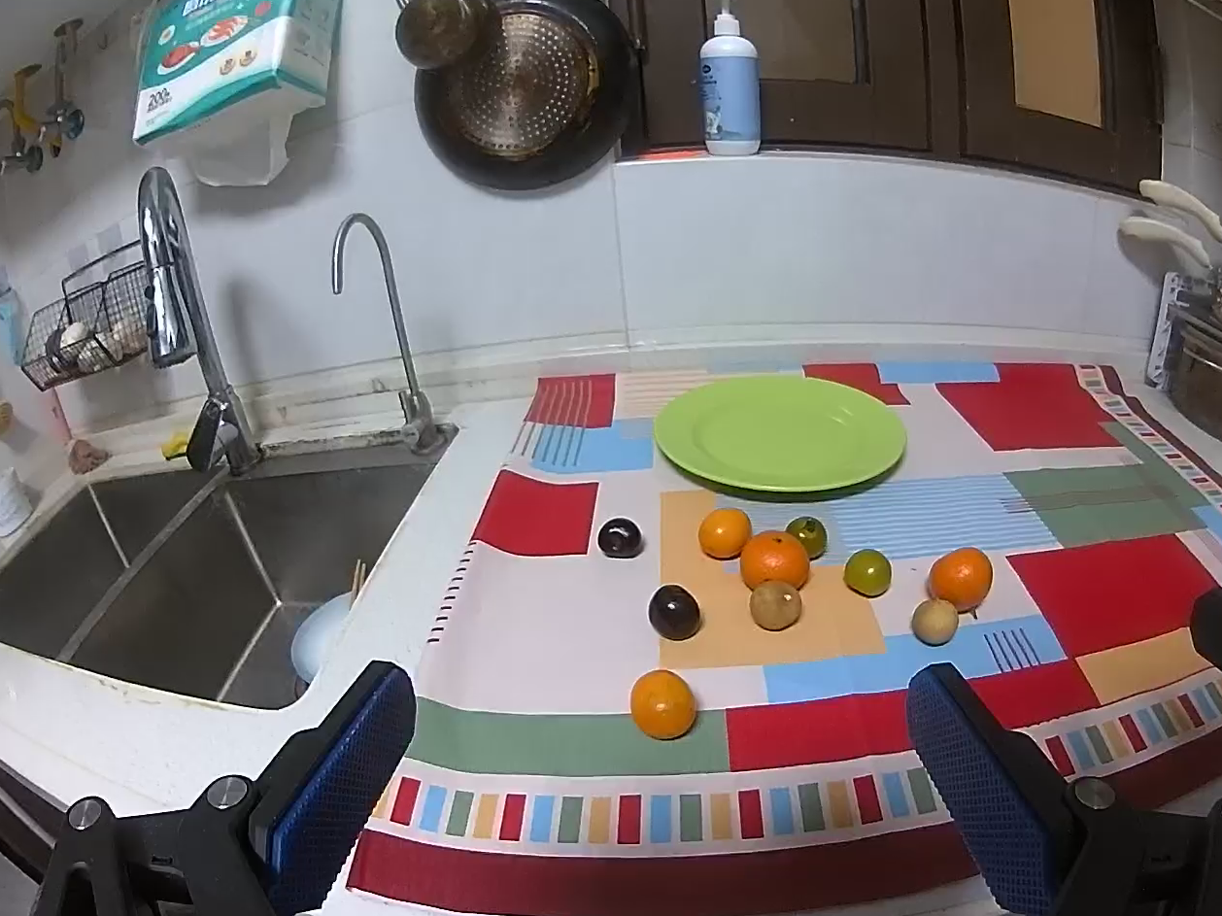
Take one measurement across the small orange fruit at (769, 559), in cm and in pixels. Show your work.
Actual span ≈ 4.0 cm
Opposite edges: (740, 559), (808, 559)
Span in pixels = 808 − 740 = 68 px
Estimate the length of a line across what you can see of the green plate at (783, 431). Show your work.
Actual span ≈ 21.5 cm
Opposite edges: (655, 434), (904, 434)
Span in pixels = 904 − 655 = 249 px
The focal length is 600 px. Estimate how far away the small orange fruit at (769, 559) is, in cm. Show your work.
Depth = focal length × actual span ÷ span in pixels = 600 × 4.0 ÷ 68 = 35.3 cm
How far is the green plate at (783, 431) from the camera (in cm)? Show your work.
Depth = focal length × actual span ÷ span in pixels = 600 × 21.5 ÷ 249 = 51.8 cm
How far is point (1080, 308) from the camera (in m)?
0.59
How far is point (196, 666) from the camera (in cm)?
50.9
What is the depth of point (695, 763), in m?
0.26
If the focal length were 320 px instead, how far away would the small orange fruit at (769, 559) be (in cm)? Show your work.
Depth = focal length × actual span ÷ span in pixels = 320 × 4.0 ÷ 68 = 18.8 cm
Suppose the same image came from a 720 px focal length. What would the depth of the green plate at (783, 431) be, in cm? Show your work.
Depth = focal length × actual span ÷ span in pixels = 720 × 21.5 ÷ 249 = 62.2 cm
